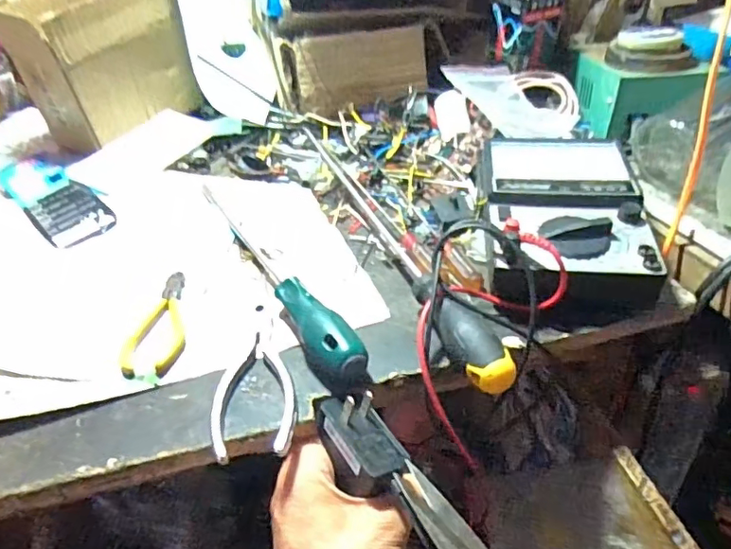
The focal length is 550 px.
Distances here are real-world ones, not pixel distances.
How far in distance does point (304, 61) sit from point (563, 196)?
0.311 meters

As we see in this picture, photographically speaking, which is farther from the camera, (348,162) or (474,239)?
(348,162)

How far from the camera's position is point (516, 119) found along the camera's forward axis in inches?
21.22

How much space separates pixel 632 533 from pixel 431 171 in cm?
32.7

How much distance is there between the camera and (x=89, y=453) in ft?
0.980

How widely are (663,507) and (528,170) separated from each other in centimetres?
25.0

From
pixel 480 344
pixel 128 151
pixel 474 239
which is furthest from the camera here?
pixel 128 151

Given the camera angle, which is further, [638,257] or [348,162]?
[348,162]

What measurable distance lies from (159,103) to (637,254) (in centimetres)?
50.4

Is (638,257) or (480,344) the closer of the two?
(480,344)

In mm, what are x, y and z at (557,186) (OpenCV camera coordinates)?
(142, -65, 408)

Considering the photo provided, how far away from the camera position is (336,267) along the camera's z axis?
1.378 feet

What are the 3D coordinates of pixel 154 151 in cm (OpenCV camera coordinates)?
(-21.7, -12.6, 56.7)

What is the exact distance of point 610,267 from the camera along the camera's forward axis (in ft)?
1.152

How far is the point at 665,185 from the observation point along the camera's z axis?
47.7 cm

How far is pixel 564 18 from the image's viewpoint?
0.641m

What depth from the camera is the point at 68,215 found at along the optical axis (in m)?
0.492

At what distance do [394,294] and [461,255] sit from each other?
0.193ft

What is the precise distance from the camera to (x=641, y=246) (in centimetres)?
36.1

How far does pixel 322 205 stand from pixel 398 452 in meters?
0.261

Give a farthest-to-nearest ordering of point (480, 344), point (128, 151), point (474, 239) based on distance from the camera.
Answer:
point (128, 151) > point (474, 239) > point (480, 344)

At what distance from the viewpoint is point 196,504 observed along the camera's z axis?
394 mm

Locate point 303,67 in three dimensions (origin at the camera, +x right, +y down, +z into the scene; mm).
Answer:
(-64, -215, 572)
